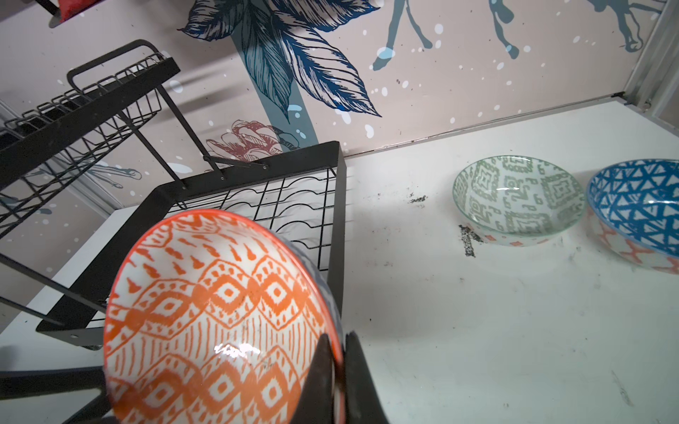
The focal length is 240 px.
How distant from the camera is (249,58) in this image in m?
0.432

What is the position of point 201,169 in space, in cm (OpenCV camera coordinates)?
(-34.4, -9.3, 60.0)

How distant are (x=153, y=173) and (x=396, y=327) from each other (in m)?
0.678

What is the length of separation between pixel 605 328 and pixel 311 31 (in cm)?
50.7

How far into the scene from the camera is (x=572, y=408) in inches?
7.22

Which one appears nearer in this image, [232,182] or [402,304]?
[402,304]

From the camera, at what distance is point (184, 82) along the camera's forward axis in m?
0.467

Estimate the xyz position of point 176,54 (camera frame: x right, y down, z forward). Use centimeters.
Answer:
(-29.5, -26.4, 43.5)

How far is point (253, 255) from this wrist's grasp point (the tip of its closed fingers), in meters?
0.060

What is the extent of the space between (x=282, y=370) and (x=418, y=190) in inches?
12.40

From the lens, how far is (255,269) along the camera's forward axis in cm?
12.9

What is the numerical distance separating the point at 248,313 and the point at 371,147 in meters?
0.446

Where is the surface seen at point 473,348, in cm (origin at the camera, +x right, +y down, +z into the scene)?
(12.8, 12.4, 22.6)

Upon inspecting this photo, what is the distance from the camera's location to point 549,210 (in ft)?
0.885

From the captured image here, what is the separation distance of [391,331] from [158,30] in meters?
0.575

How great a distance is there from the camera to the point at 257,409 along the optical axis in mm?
125

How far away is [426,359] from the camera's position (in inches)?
9.08

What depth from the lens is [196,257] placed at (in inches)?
4.87

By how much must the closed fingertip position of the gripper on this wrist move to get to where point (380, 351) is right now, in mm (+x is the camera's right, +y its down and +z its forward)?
(45, 88, 152)

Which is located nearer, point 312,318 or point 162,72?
point 312,318

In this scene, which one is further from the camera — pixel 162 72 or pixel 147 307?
pixel 162 72

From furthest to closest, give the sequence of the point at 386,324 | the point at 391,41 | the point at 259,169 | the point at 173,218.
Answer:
the point at 259,169 > the point at 391,41 > the point at 386,324 > the point at 173,218

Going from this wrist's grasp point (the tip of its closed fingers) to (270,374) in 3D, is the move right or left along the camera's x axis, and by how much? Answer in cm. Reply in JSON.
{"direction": "left", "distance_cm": 3.6}

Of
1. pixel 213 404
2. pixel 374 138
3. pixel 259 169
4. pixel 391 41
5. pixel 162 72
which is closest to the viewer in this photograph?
pixel 213 404

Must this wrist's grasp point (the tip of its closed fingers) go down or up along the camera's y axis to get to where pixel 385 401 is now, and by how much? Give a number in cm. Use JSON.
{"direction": "down", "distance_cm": 11.5}

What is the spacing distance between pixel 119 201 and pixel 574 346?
966mm

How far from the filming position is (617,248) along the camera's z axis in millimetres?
216
